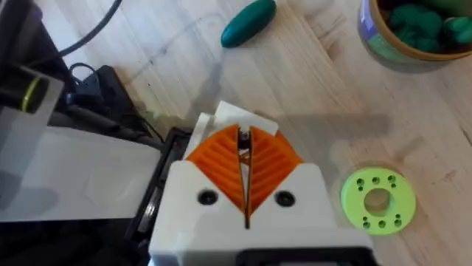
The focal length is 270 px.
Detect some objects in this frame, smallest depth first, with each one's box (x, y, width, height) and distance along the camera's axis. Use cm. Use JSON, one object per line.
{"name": "lime green plastic ring", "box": [21, 77, 20, 35], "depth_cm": 13.1}
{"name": "green object in container", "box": [389, 4, 53, 48], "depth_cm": 29.7}
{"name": "lime green plastic ring", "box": [341, 167, 75, 68], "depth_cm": 34.8}
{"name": "dark green oblong object", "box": [221, 0, 56, 48], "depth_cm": 35.7}

